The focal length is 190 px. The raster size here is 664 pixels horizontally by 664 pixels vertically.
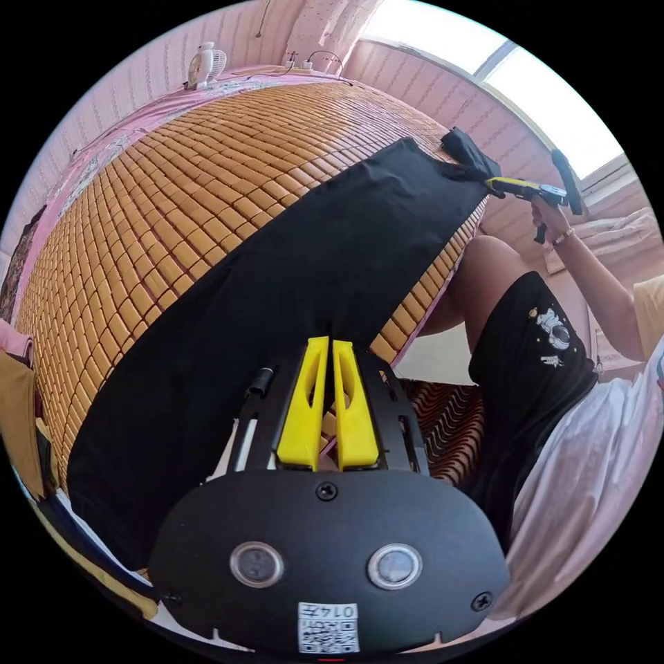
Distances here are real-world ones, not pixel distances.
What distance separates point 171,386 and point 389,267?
27.5 cm

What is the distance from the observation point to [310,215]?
0.692 feet

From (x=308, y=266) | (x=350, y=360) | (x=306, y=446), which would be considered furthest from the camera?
(x=308, y=266)

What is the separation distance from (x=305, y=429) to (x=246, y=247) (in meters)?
0.20

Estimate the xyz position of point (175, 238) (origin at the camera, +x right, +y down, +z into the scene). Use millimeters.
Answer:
(-198, -124, 176)

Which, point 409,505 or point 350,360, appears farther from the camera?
point 350,360

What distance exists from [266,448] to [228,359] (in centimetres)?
13.4

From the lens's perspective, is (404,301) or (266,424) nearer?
(266,424)

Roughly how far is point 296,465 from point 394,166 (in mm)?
442

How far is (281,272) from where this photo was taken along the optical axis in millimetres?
192

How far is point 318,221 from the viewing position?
210mm

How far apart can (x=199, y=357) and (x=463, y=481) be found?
38.5 centimetres

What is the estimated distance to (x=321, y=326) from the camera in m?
0.19

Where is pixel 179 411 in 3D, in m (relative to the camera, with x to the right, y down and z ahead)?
(-0.151, 0.072, 0.148)

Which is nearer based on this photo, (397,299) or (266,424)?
(266,424)

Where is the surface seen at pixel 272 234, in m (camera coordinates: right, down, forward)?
(-0.070, -0.119, 0.199)

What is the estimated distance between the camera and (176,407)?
148 millimetres

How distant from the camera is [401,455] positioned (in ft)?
0.20

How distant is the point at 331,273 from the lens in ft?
0.67

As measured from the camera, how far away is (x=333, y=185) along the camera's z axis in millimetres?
230

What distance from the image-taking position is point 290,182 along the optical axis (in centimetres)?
22.1

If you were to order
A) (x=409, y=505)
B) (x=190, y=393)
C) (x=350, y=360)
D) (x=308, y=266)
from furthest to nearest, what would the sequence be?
(x=308, y=266), (x=190, y=393), (x=350, y=360), (x=409, y=505)

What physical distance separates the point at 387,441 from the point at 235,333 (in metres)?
0.16
